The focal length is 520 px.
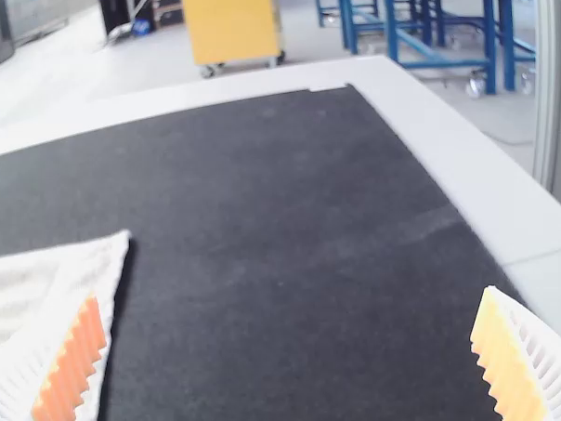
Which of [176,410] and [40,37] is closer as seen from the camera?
[176,410]

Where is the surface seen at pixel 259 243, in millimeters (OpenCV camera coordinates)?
(-20, 31, 484)

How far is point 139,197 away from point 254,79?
513 mm

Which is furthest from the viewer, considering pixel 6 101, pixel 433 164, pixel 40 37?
pixel 40 37

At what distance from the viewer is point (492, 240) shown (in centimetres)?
44.2

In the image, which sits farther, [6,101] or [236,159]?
[6,101]

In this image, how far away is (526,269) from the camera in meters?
0.40

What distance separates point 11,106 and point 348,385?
5358 millimetres

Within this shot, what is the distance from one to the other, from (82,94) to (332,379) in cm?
461.3

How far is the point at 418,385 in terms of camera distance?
0.31 meters

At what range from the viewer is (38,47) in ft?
22.06

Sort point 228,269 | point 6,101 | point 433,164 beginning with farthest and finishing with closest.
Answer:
point 6,101
point 433,164
point 228,269

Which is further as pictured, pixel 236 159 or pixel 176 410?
pixel 236 159

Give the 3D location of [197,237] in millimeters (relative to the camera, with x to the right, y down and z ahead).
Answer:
(-83, 27, 507)

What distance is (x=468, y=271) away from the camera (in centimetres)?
40.3

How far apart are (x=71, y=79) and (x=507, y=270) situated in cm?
552.8

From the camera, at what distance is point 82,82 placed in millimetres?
4811

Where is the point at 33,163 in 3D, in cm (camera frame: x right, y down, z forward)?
(-42.5, -8.4, 78.5)

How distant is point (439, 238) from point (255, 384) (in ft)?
0.73

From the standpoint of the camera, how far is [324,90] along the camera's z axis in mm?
886

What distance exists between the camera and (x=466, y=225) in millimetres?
464

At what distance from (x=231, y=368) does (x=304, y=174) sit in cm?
30.2

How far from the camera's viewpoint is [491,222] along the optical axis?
468 mm
